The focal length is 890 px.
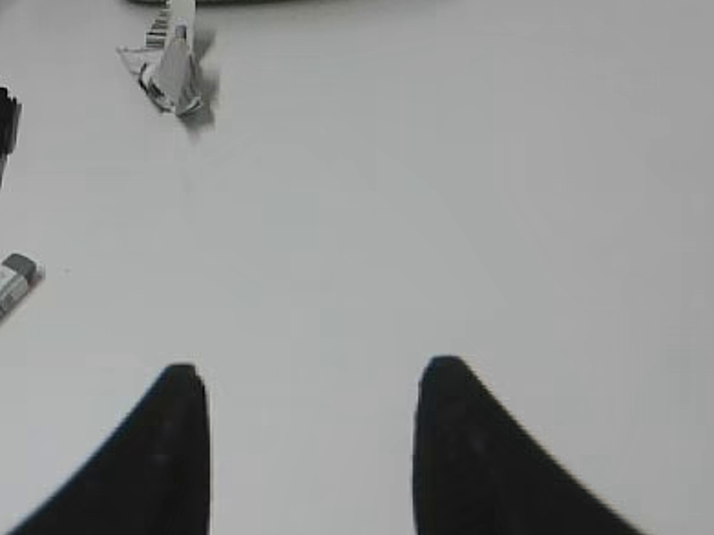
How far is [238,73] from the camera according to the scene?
0.474 meters

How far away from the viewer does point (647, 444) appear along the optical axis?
34.6 cm

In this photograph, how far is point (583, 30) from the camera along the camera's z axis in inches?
18.92

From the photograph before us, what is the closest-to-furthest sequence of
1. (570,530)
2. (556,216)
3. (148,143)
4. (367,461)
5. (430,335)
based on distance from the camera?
(570,530) → (367,461) → (430,335) → (556,216) → (148,143)

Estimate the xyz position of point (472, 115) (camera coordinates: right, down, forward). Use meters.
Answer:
(0.057, -0.076, 0.448)

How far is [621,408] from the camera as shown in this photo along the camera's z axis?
1.164ft

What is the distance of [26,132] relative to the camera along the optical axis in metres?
0.456

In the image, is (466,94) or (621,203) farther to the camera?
(466,94)

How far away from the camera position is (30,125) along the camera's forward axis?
1.505 ft

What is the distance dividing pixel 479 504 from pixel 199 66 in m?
0.421

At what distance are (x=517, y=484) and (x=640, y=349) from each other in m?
0.298

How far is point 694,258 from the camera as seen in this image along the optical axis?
393mm

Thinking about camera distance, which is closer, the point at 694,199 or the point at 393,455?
the point at 393,455

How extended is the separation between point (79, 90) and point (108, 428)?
0.661 feet

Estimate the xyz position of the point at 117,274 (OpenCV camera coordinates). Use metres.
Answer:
(-0.108, 0.003, 0.401)

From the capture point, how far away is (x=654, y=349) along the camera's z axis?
369 mm

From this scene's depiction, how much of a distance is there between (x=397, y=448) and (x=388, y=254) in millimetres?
92

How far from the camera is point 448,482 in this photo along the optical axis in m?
0.101

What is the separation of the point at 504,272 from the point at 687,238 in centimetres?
8.2

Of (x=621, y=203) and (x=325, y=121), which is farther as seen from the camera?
(x=325, y=121)

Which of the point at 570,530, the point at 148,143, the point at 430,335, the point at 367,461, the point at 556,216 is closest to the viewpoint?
the point at 570,530

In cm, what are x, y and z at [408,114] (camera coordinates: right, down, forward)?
(2.6, -7.8, 45.1)

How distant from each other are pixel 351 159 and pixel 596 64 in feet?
0.455
